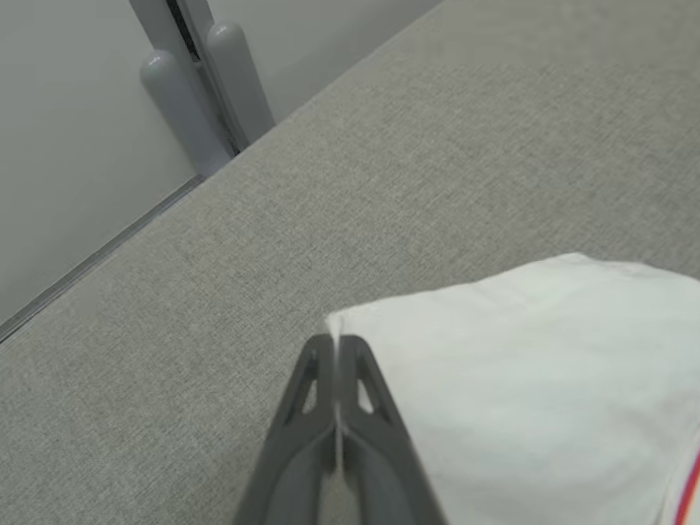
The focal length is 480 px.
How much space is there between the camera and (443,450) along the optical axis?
0.453 feet

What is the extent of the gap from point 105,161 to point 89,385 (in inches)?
13.96

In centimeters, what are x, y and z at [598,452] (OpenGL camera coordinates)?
(7.5, -5.7, -13.9)

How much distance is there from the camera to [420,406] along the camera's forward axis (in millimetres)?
143

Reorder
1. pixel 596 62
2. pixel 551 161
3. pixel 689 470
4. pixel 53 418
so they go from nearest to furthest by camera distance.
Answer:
pixel 689 470 < pixel 53 418 < pixel 551 161 < pixel 596 62

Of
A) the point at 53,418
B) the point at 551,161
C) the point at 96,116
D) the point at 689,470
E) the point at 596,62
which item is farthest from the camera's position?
the point at 96,116

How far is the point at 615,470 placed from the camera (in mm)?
138

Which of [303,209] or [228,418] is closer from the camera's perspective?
[228,418]

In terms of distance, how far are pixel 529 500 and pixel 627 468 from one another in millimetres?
33

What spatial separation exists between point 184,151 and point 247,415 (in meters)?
0.422

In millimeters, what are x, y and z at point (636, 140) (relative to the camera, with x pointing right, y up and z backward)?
(125, 53, -215)

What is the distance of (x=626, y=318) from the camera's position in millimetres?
157

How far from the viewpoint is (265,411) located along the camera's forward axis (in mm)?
172

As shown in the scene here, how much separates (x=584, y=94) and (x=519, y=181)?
0.202 feet

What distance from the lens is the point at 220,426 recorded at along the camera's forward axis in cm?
17.2

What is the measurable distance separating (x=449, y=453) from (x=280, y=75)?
48.6 centimetres

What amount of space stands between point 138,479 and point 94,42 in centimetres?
38.0

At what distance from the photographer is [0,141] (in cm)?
40.1

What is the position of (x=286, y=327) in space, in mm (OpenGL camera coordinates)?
(-25, -26, -189)

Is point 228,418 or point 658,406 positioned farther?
point 228,418

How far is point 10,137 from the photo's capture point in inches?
15.93

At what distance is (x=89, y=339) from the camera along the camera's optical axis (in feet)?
0.659

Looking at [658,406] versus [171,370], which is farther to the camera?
[171,370]
